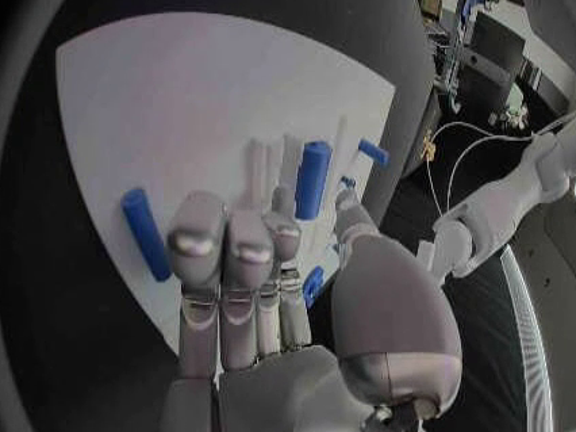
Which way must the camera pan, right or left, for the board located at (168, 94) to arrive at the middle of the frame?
left
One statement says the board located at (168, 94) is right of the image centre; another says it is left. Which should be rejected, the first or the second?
the first
